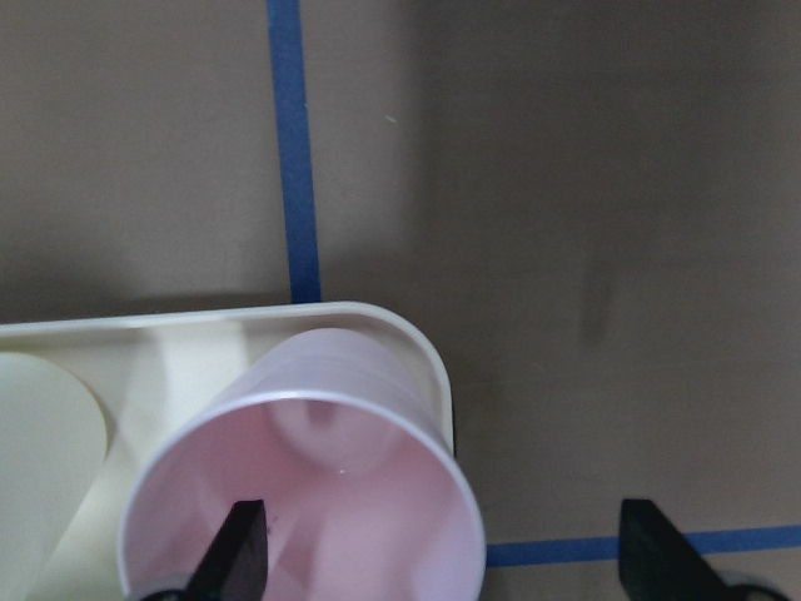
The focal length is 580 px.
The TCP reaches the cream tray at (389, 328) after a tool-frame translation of 1.7 cm left, 4.5 cm up and 3.8 cm forward.
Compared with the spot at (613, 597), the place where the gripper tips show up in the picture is higher.
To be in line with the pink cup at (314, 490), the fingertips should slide 4.2 cm left.
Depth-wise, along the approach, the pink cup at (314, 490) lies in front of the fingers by 3.3 cm.
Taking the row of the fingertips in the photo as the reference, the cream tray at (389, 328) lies above it.
